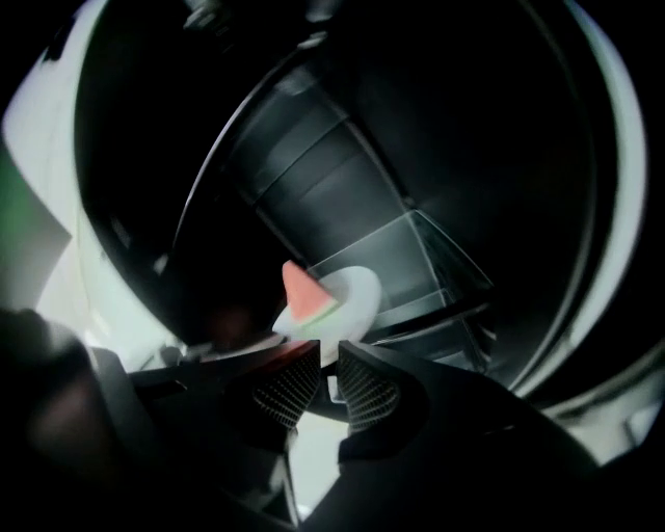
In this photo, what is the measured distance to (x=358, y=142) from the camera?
26.1 cm

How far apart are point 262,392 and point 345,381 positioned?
60 mm

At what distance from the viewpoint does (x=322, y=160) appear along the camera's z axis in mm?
287

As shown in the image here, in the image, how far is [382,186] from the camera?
30.1 centimetres

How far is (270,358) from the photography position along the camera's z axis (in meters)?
0.069

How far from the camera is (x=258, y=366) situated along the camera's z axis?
0.060m

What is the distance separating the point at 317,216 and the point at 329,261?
11.7 centimetres

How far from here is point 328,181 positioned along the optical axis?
1.015 ft

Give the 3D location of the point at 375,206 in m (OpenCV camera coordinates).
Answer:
(0.095, -0.131, 0.325)

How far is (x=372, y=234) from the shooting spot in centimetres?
35.5

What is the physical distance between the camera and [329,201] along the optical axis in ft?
1.090

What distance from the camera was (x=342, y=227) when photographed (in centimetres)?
36.0

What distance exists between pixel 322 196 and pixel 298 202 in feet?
0.186

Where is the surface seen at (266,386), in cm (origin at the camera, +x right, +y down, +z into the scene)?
(-2.9, 5.2, 5.6)

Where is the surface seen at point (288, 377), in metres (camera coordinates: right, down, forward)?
(-0.023, 0.058, 0.070)

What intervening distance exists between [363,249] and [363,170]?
0.177m

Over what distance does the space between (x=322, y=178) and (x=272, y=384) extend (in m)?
0.347
